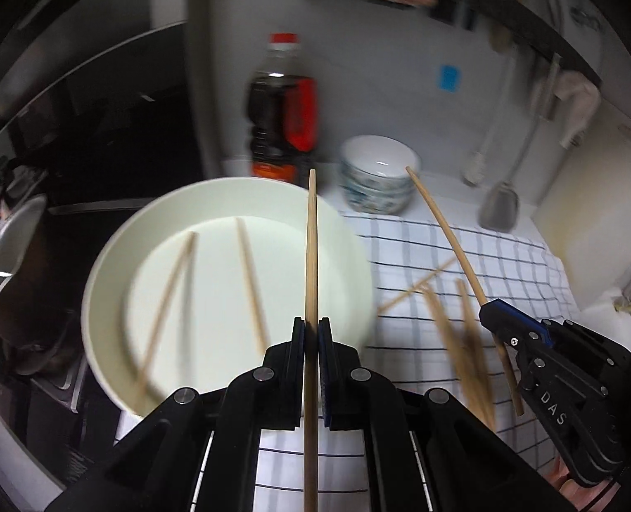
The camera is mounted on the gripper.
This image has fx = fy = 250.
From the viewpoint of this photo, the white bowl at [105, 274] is 20.7 cm away.
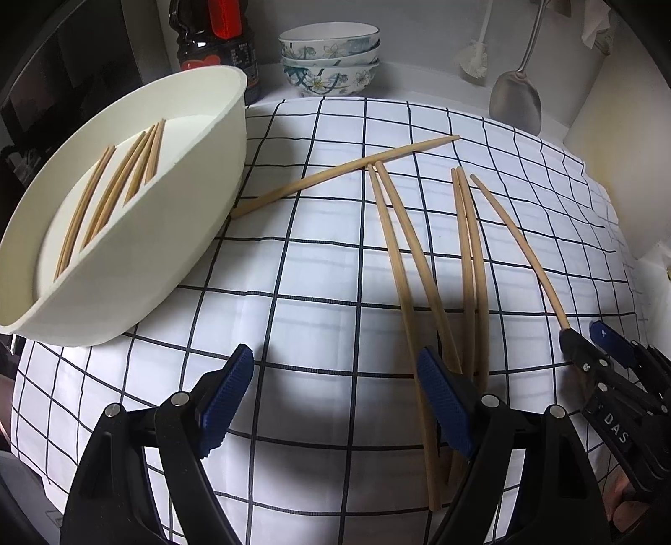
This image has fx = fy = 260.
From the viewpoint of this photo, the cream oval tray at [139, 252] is 8.8 cm away.
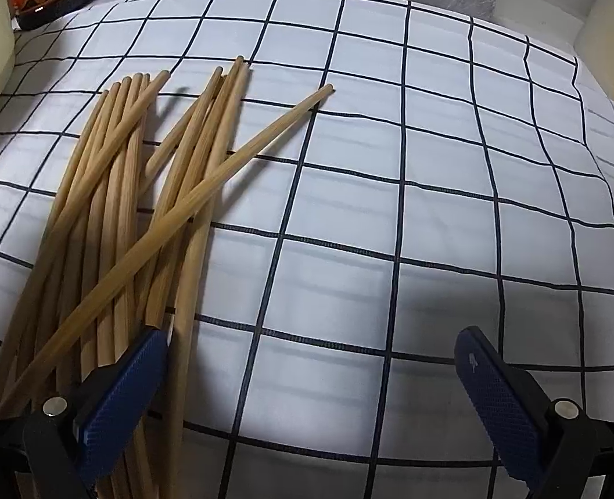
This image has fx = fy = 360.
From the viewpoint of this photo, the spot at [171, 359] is 11.3 cm away.
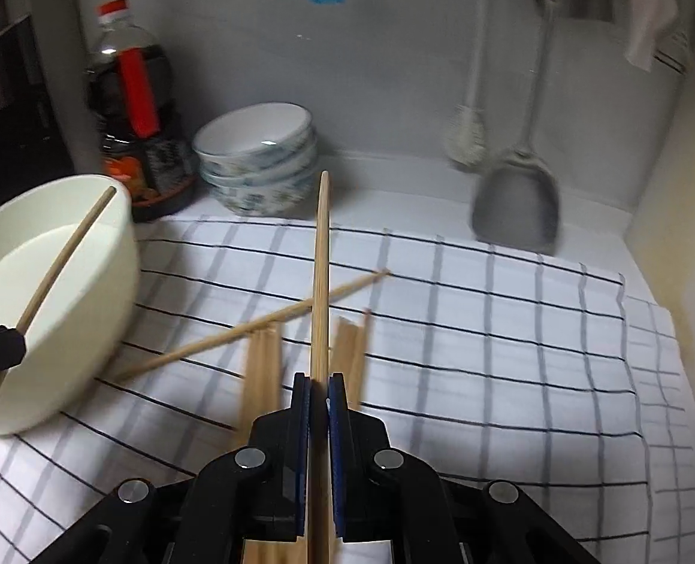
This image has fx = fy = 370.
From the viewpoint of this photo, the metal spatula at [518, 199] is 31.0 cm away.
